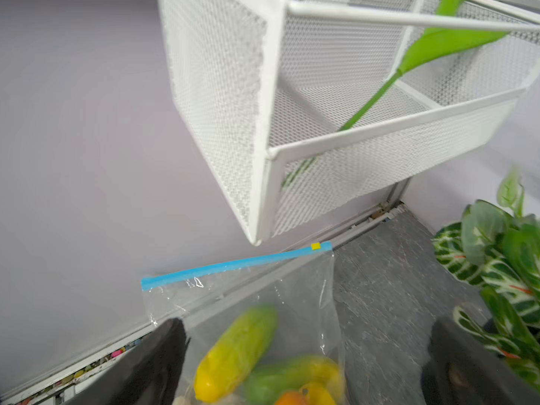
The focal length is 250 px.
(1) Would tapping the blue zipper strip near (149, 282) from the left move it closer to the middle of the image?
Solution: yes
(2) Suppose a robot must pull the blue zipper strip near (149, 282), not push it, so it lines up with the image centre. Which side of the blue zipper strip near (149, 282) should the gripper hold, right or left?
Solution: right
